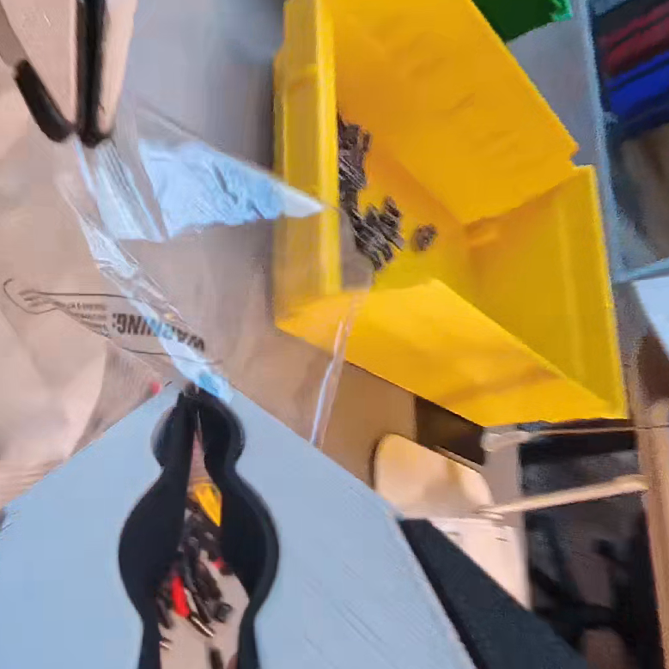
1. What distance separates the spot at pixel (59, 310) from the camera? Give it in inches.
approx. 5.5 in
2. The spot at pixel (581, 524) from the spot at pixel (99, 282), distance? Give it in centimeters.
approx. 289.4 cm
